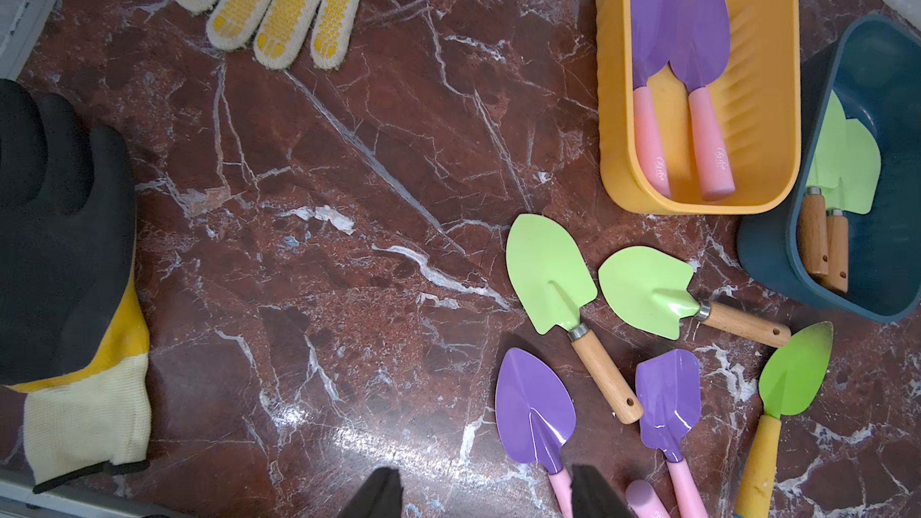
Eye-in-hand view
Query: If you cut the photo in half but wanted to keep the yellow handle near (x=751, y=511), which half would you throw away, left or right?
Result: left
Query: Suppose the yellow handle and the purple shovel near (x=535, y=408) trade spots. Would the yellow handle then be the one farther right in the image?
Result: no
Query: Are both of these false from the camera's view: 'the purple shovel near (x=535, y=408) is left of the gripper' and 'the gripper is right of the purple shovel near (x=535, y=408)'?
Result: yes
